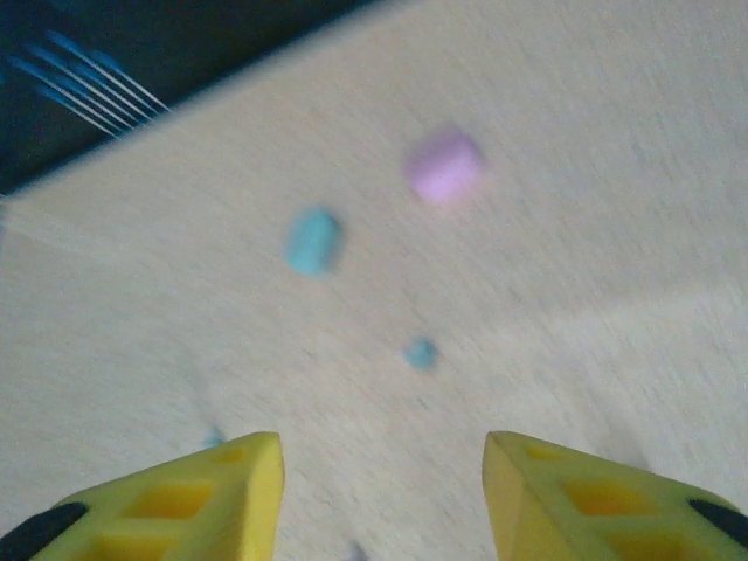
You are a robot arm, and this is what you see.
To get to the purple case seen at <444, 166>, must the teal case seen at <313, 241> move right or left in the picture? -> right
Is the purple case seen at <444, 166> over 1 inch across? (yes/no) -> Yes.
